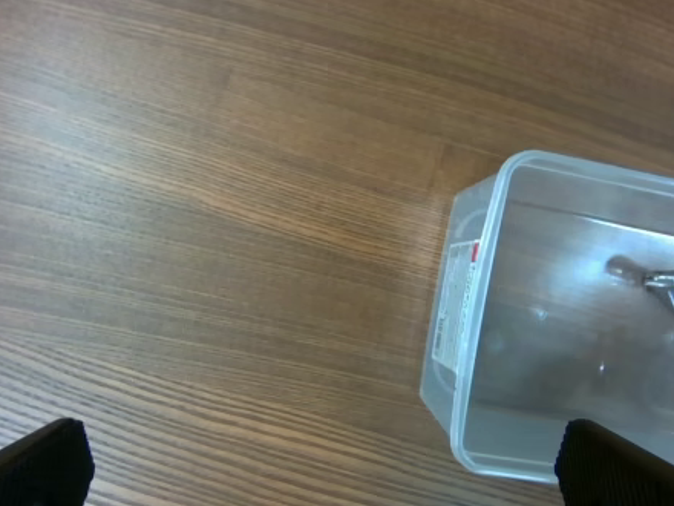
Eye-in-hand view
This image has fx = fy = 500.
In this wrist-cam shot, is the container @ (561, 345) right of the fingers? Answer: yes
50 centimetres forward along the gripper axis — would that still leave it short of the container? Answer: no
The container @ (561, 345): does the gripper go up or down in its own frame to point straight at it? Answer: down
